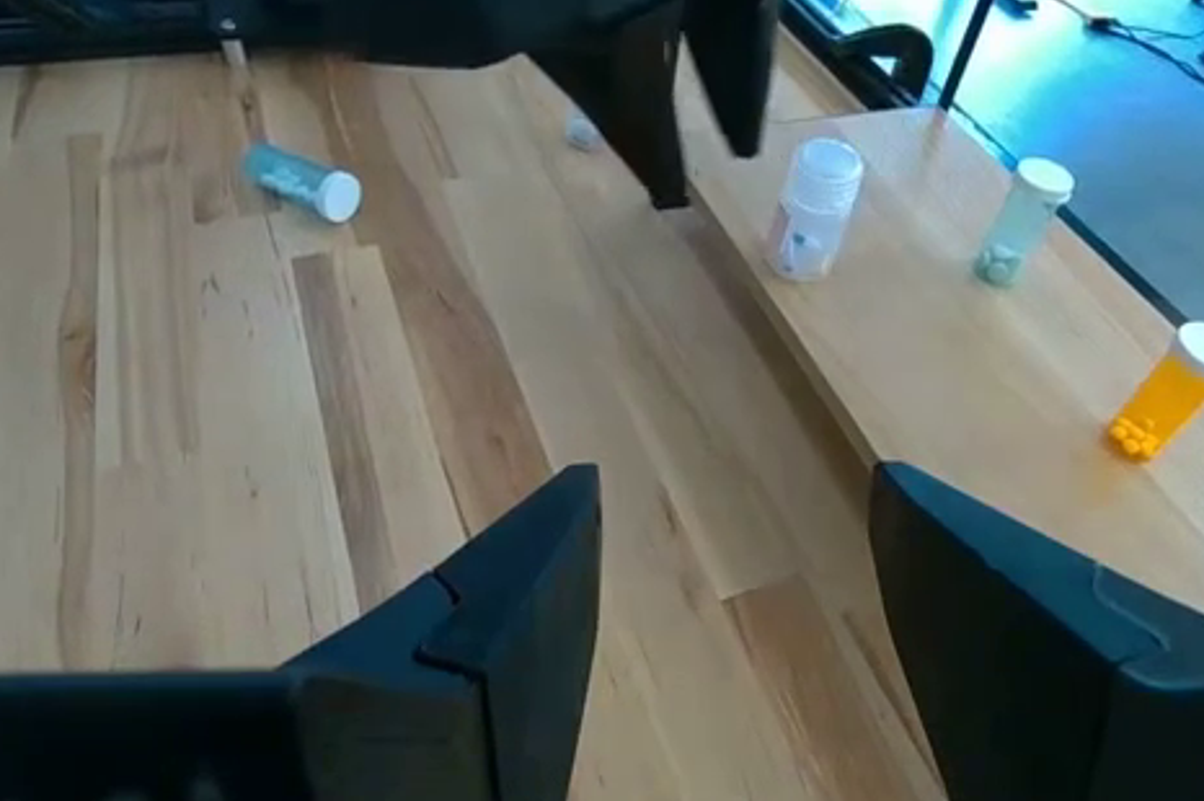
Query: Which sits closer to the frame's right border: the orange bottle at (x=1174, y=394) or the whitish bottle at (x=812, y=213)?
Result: the orange bottle
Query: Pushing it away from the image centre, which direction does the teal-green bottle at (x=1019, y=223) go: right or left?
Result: right
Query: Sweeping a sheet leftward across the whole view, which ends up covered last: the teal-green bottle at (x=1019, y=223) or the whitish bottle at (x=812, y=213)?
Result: the whitish bottle
